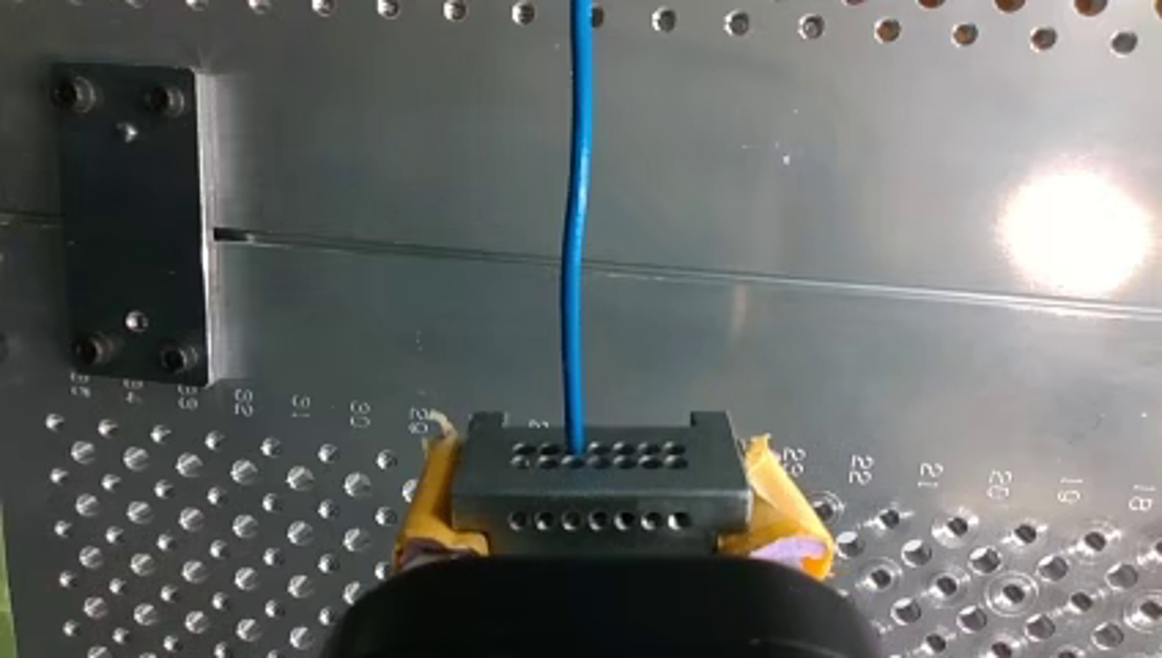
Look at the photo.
What would a ruler say the black plate is, lengthwise? Answer in a sentence.
It's 3.9 in long.
What's the depth to the black plate? Answer in a sentence.
It's roughly 10.4 in from the lens.
